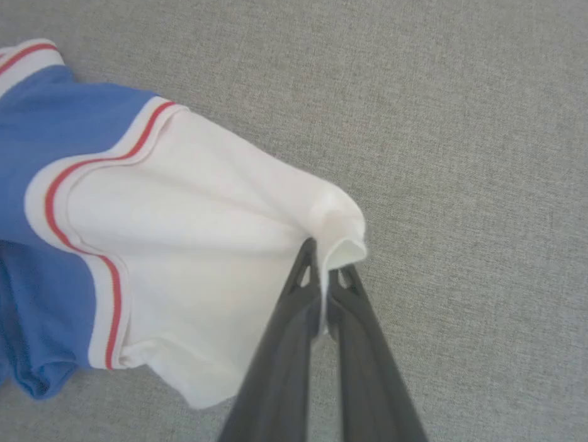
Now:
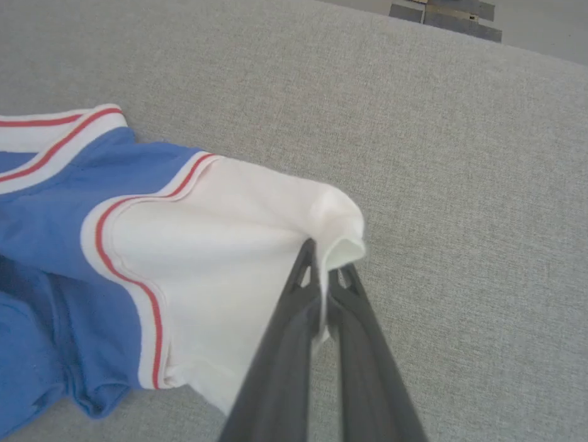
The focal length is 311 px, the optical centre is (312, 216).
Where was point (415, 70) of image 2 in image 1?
out of view
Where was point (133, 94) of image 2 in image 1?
[69, 27]
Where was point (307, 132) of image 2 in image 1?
[276, 64]
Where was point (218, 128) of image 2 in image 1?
[170, 63]
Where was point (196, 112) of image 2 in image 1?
[143, 45]
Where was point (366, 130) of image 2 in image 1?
[345, 61]
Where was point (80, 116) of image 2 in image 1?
[3, 56]
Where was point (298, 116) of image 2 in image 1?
[264, 46]
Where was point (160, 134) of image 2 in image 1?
[102, 73]
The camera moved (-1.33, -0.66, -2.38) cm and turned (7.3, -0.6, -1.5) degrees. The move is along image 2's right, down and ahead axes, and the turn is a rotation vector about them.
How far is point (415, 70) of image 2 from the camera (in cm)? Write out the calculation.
Match in image 1: out of view, so can't triangulate
Depth ≈ 22.5 cm
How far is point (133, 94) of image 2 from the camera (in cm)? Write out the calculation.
Match in image 1: (69, 27)
Lens distortion: too large to triangulate
Depth ≈ 21.2 cm
